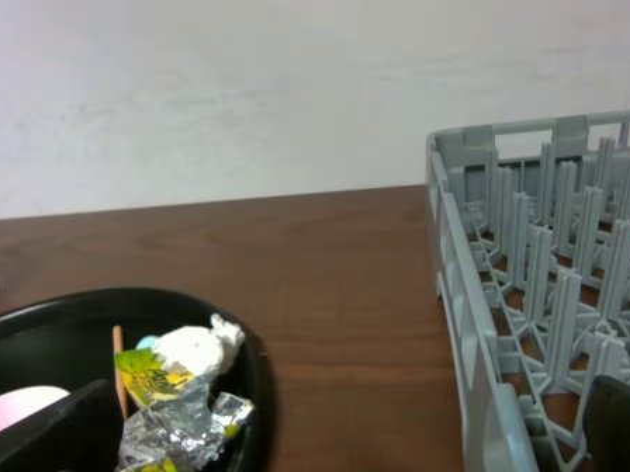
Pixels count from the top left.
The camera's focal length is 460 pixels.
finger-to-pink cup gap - 21.8 cm
